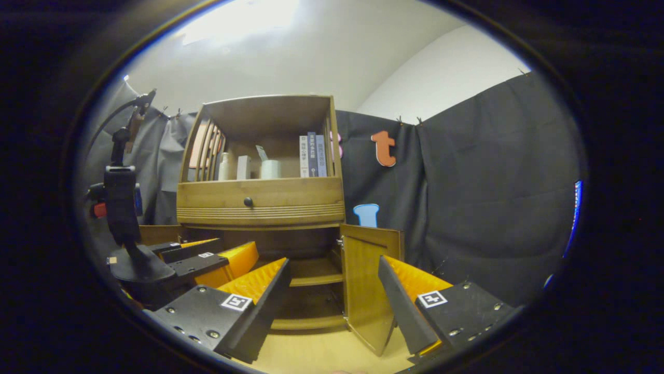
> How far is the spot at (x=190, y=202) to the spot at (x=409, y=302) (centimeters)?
They're about 58.8 centimeters apart.
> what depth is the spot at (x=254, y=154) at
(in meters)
Its depth is about 0.755 meters.
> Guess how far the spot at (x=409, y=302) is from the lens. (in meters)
The depth is 0.065 meters.
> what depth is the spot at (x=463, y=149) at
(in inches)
About 26.5 inches.
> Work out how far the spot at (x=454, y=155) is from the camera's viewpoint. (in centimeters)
Close to 73.7 centimeters.
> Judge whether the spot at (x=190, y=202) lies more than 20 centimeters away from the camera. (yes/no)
yes
